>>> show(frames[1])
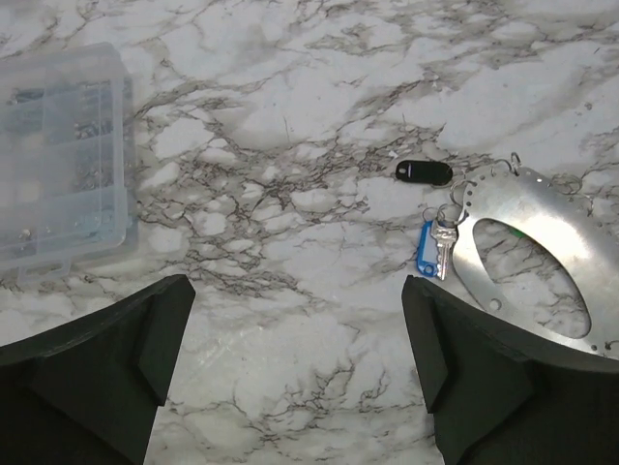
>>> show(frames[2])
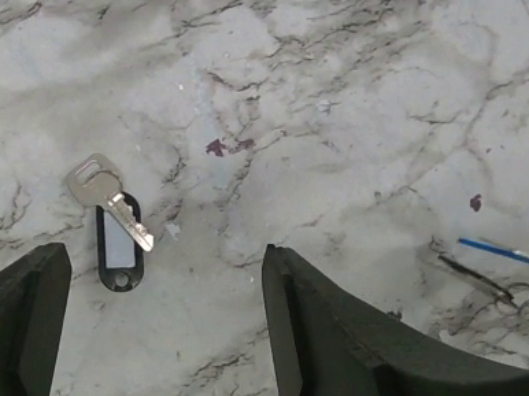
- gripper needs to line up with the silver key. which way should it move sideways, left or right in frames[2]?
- Left.
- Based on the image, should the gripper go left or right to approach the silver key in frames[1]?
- Right.
